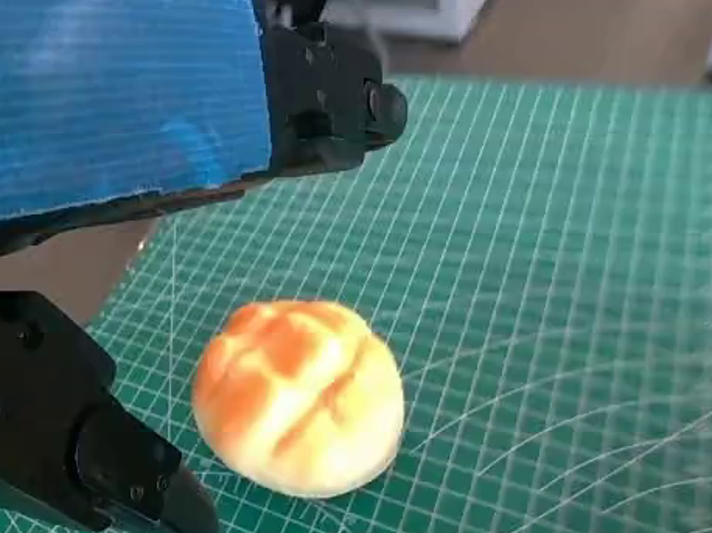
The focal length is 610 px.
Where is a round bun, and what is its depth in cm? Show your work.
Position in the image: (297, 390)
Edge pixels: (193, 399), (401, 399)
Size in the image = 401 - 193 = 208 px
True size ≈ 7.4 cm
Distance from the camera = focal length × true size / size in the image = 610 × 7.4 / 208 = 21.7 cm
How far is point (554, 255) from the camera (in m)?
0.269
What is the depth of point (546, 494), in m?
0.208
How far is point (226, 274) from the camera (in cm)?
30.9
